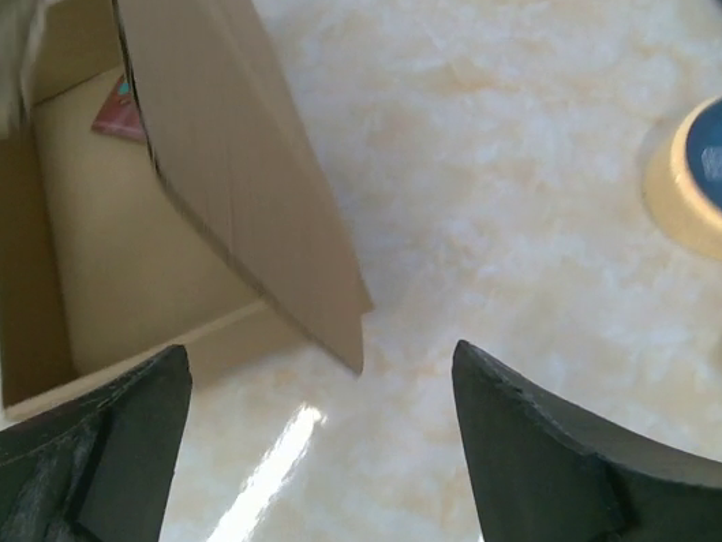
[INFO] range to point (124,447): 97 mm
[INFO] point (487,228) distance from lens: 354 mm
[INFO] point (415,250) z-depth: 350 mm
